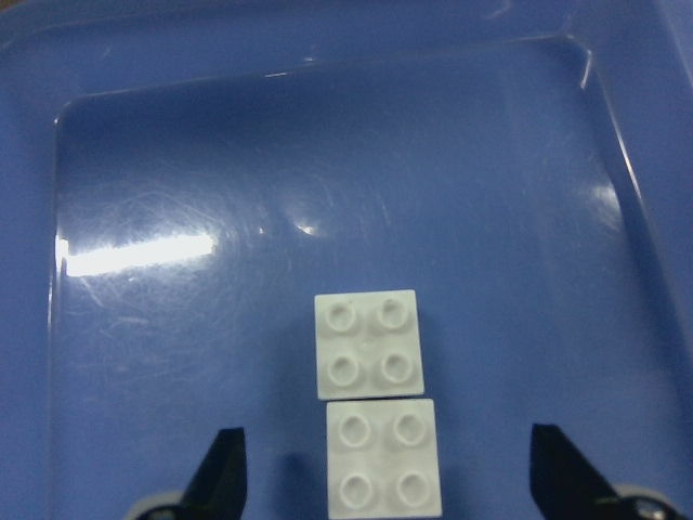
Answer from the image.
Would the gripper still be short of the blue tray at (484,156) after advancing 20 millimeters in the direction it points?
yes

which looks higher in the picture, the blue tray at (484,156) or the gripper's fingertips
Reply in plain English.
In the picture, the blue tray at (484,156) appears higher than the gripper's fingertips.

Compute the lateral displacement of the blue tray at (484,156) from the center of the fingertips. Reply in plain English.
41 millimeters right to line up with the blue tray at (484,156).

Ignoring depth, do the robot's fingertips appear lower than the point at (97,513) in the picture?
No.

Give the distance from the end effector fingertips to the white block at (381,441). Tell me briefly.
13 millimeters.

